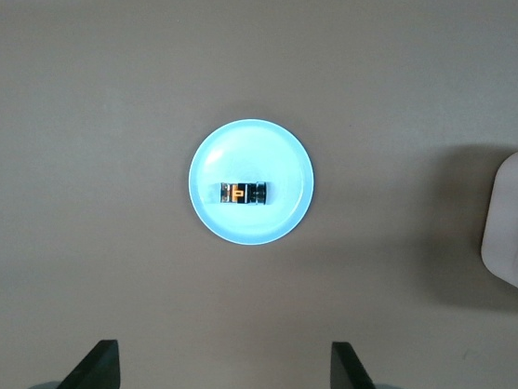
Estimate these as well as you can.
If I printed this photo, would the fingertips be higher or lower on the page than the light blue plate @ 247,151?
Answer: lower
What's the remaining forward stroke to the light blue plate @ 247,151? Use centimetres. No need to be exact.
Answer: 39
